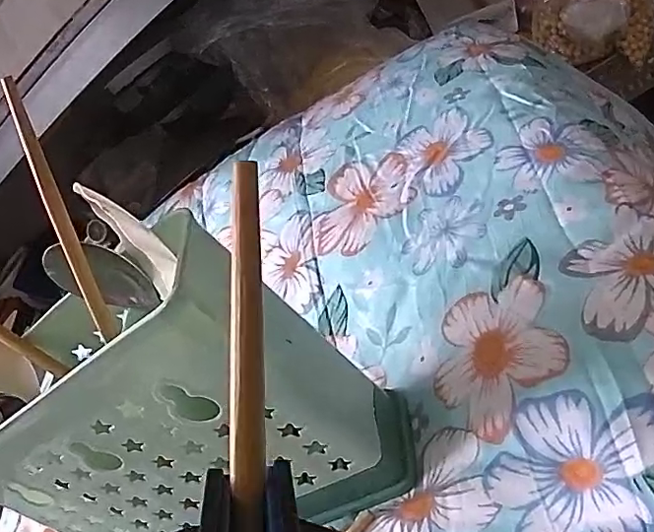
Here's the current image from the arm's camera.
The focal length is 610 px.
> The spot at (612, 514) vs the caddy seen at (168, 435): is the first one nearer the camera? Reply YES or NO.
YES.
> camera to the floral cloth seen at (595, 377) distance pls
8.6 inches.
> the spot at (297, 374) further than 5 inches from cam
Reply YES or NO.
YES.
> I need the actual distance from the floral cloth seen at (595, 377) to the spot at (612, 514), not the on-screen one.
2.1 inches.
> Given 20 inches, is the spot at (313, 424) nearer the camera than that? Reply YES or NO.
YES.
